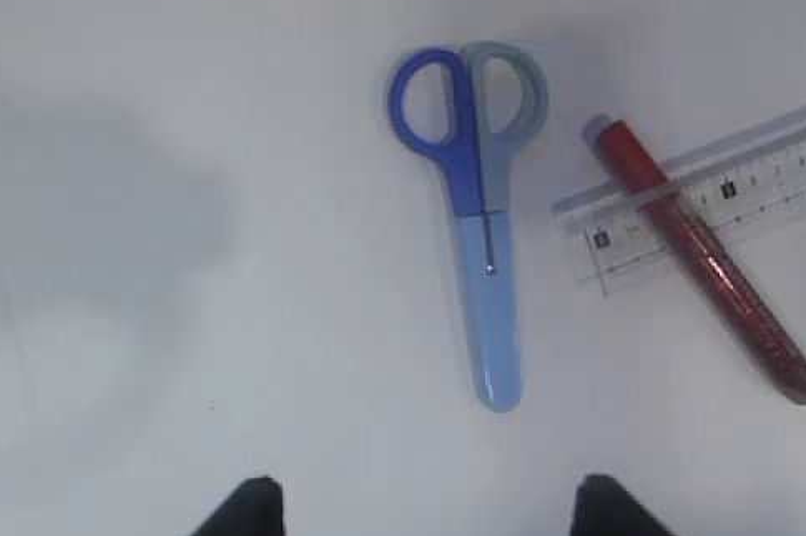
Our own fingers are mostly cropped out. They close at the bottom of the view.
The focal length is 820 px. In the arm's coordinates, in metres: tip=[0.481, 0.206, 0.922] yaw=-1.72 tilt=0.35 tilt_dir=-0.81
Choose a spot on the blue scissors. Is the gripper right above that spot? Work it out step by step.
Blue scissors: pixel (481, 221)
Spot straight below the gripper: (321, 371)
Offset right in the picture ≈ 0.052 m
Offset up in the picture ≈ 0.050 m
Picture right, in the arm's axes = (cos(yaw), sin(yaw)) = (cos(-1.72), sin(-1.72)) = (-0.149, -0.989)
Picture up, in the arm's axes = (-sin(yaw), cos(yaw)) = (0.989, -0.149)
Move = offset right × picture right + offset up × picture up = 0.052 × (-0.149, -0.989) + 0.050 × (0.989, -0.149) = (0.042, -0.059) m
Target = tip + move = (0.481, 0.206) + (0.042, -0.059) = (0.523, 0.147) m
Distance to move = √(0.042² + (-0.059)²) = 0.072 m
Lined up (within 0.02 m)? 0.072 ≥ 0.02, so no
